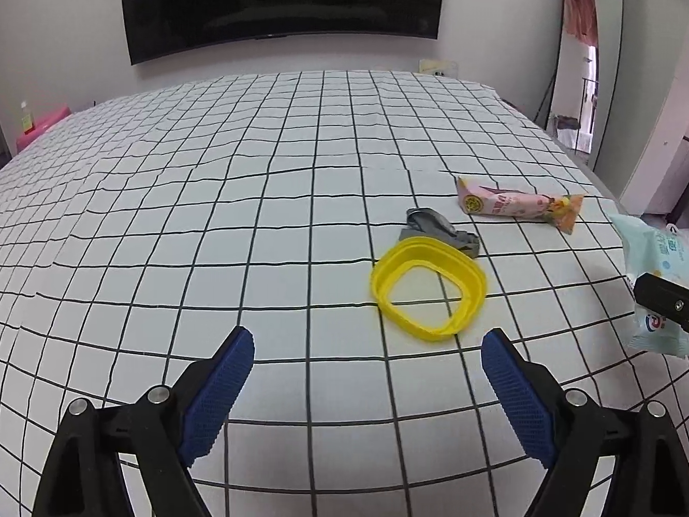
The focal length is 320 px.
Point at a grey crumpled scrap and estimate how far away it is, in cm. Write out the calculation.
Position in the image: (438, 230)
Edges: (406, 222), (479, 240)
Span in the image = sqrt((479 - 406)^2 + (240 - 222)^2) = 75 px
Actual span: about 6.0 cm
Distance = focal length * actual span / span in the image = 320 * 6.0 / 75 = 25.6 cm
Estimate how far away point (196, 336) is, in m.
0.179
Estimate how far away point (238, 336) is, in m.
0.097
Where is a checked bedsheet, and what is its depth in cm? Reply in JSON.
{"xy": [213, 209], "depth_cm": 26.6}
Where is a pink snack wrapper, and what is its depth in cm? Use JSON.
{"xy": [518, 206], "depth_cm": 26.1}
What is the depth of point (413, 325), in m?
0.189
